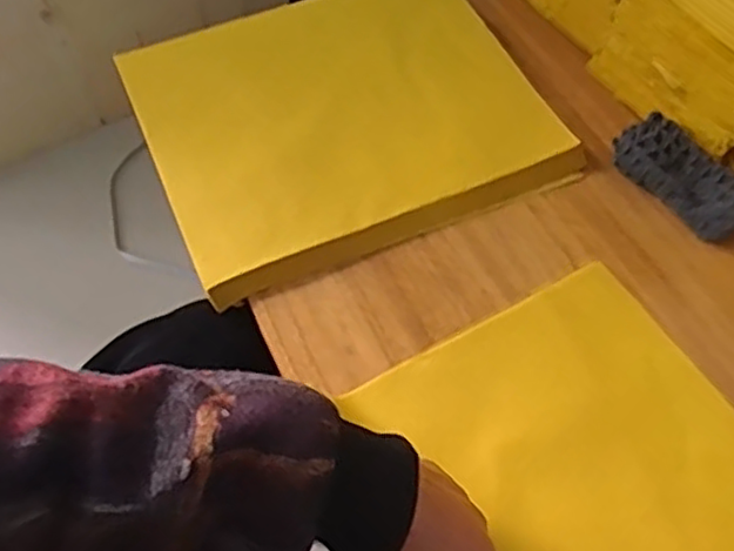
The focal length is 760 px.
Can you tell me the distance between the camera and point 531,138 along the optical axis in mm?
582

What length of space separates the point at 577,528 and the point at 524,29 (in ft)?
1.408

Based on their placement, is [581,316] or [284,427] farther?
[581,316]

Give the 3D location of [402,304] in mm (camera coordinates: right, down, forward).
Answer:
(24, 20, 514)

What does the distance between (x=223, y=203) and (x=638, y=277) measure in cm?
29.6

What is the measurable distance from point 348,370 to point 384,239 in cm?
10.4

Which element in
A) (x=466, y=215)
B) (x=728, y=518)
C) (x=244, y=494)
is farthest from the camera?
(x=466, y=215)

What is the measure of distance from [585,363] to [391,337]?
0.126 m

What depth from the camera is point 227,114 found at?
1.951ft

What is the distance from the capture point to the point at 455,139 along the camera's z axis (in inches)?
23.08

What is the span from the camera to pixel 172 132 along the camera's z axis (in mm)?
581

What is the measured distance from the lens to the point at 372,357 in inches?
19.51

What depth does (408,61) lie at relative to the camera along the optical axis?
0.629 metres

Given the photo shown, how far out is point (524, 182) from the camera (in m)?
0.564

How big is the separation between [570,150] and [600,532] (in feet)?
0.925

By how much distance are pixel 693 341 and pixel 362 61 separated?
0.339 metres

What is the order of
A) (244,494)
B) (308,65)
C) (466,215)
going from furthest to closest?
(308,65) → (466,215) → (244,494)

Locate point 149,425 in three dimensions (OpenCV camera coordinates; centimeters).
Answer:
(-8.8, 6.1, 31.1)

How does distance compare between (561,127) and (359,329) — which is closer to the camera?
(359,329)

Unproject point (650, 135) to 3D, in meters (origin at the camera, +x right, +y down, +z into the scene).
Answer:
(0.213, -0.105, 0.561)

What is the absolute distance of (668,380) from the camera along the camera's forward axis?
471 mm

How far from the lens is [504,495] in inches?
17.33

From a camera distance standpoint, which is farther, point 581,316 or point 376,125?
point 376,125
